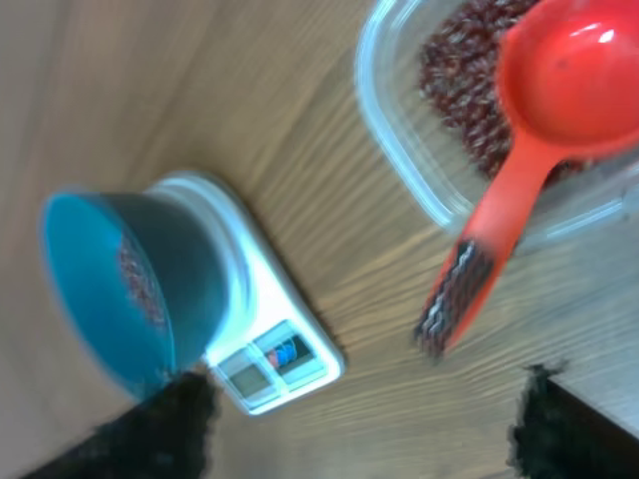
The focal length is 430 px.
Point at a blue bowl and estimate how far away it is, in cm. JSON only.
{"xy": [144, 350], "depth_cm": 37.6}
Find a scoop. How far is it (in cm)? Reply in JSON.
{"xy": [599, 55], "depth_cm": 16.6}
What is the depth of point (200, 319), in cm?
30.4
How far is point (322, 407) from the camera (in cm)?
38.2
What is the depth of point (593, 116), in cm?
16.2
